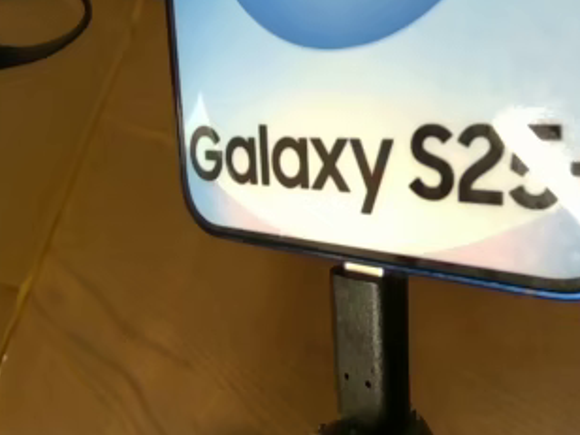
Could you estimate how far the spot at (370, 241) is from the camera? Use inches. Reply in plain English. The distance between the lens and the spot at (370, 241) is 3.2 inches.
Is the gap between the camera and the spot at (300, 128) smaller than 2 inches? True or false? False.
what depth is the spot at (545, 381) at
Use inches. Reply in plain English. The camera sees the spot at (545, 381) at a depth of 12.0 inches.
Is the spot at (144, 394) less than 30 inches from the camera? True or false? True.
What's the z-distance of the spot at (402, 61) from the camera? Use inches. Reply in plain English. Seen from the camera, the spot at (402, 61) lies at a depth of 2.9 inches.
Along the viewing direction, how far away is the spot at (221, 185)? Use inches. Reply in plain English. The spot at (221, 185) appears at a camera distance of 3.8 inches.
